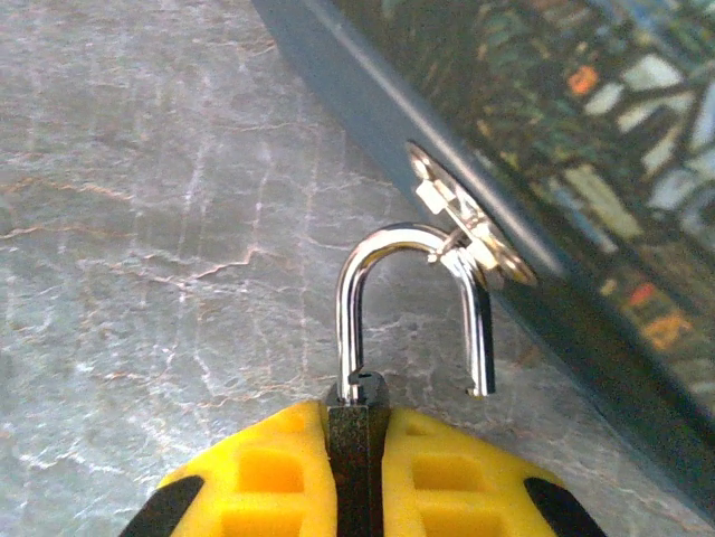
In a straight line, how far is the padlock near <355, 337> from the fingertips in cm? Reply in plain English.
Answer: 2.7cm from the fingertips.
